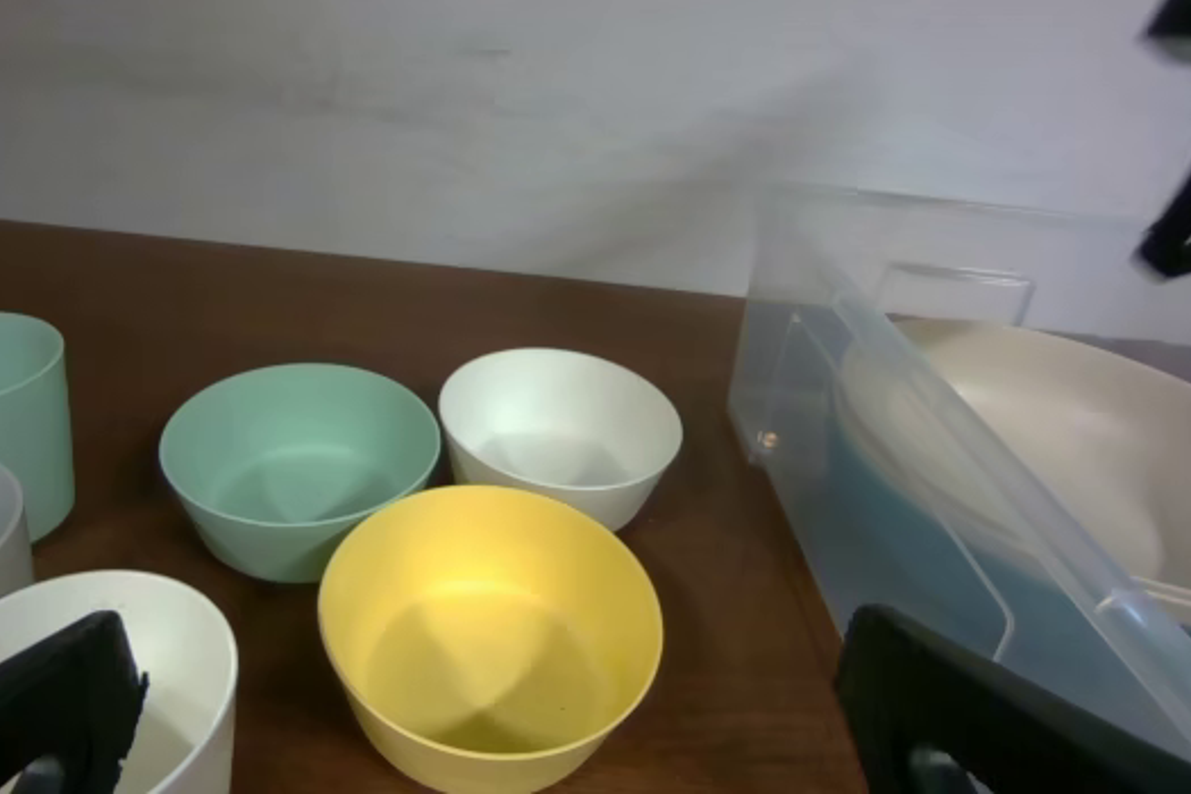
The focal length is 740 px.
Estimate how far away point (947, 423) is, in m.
0.228
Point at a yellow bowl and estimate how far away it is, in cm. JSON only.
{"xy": [486, 597], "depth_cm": 30.7}
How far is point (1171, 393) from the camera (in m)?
0.379
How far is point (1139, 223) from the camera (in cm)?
42.9
